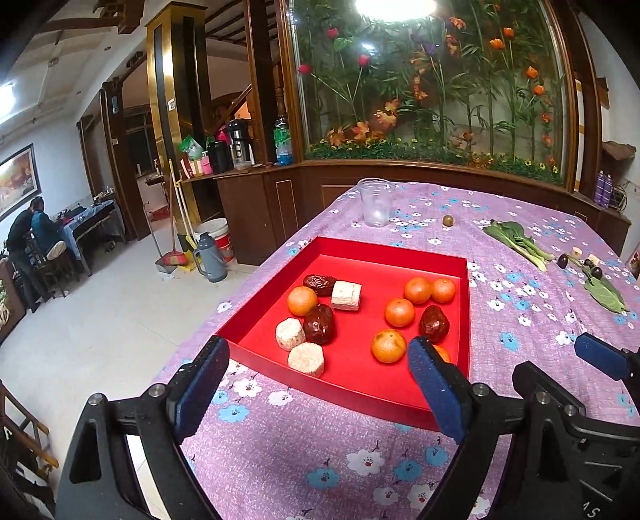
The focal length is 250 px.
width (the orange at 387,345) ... 0.03 metres.
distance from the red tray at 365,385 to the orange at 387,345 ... 0.04 metres.
